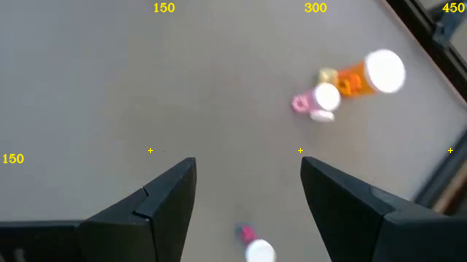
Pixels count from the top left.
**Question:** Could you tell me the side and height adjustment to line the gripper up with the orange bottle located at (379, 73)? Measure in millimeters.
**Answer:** Shift 146 millimeters right and 24 millimeters up.

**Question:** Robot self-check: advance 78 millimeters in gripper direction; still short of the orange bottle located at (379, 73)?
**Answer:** yes

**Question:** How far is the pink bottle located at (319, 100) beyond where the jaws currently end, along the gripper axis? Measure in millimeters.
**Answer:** 142 millimeters ahead.

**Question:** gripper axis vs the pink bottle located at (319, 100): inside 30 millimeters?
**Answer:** no

